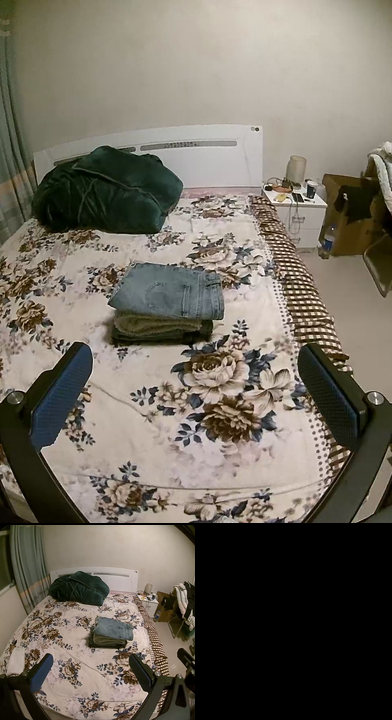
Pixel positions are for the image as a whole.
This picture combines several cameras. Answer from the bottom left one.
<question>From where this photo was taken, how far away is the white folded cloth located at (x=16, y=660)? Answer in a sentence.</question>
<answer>As far as I can tell, the white folded cloth located at (x=16, y=660) is 52.5cm from the camera.</answer>
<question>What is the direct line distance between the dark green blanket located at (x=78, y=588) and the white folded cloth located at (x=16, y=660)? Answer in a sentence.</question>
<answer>Measured point to point, the dark green blanket located at (x=78, y=588) and the white folded cloth located at (x=16, y=660) are 112.3cm apart.</answer>
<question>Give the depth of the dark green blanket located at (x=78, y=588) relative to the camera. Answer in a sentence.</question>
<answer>The scene depth at the dark green blanket located at (x=78, y=588) is 116.9cm.</answer>
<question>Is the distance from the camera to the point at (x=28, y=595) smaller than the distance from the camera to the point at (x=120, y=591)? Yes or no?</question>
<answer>yes</answer>
